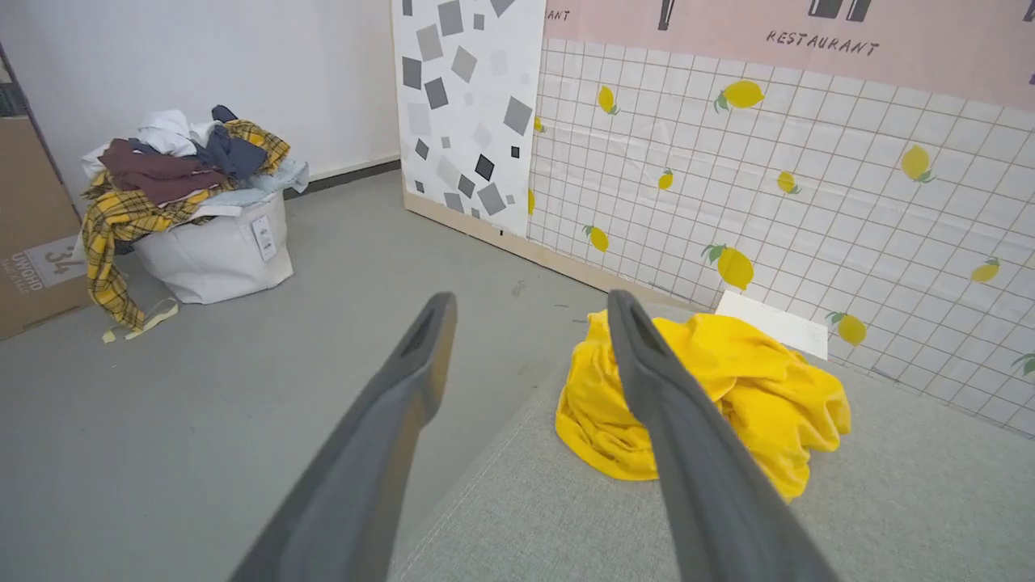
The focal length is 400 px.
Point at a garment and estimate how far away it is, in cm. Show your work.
Pixel: (163, 175)
Opposite edges: (100, 161), (202, 189)
Apparent size = sqrt((202 - 100)**2 + (189 - 161)**2) = 106 px
Real size ~ 22.5 cm
Distance = focal length * real size / apparent size = 400 * 22.5 / 106 = 84.9 cm
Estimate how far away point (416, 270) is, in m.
1.21
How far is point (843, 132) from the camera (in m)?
0.70
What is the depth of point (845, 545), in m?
0.25
